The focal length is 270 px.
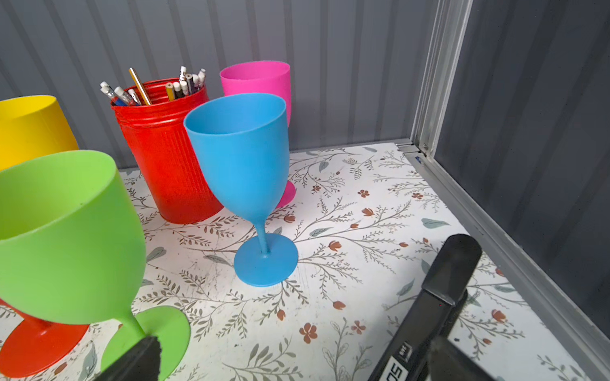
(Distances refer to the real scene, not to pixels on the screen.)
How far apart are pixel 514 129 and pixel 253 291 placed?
37.6cm

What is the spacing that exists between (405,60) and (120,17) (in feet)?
1.52

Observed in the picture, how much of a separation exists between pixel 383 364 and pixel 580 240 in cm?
26.2

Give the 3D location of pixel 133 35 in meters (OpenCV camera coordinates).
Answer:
(-0.265, -0.224, 0.415)

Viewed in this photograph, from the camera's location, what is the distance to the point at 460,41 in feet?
1.47

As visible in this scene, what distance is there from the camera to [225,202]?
0.764 ft

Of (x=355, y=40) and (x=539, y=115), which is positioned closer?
(x=539, y=115)

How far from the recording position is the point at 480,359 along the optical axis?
22.6cm

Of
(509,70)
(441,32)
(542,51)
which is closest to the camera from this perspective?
(542,51)

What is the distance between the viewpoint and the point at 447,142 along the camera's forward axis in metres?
0.51

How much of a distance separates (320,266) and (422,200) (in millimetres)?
181

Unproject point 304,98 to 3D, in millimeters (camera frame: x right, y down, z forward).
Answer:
(-3, -157, 504)

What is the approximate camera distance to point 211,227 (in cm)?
36.0

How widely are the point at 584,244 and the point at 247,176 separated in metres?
0.35

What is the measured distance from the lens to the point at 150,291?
287 mm

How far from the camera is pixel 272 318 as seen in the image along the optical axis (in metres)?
0.26

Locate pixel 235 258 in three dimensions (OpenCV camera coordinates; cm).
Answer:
(-8.3, 7.5, 31.6)

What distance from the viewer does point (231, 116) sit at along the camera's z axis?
257mm

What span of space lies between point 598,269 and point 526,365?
140mm

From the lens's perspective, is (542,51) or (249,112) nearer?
(249,112)

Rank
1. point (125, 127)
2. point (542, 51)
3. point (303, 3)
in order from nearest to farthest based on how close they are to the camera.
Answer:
1. point (125, 127)
2. point (542, 51)
3. point (303, 3)

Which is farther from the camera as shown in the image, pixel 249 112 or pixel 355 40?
pixel 355 40

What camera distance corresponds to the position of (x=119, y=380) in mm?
71
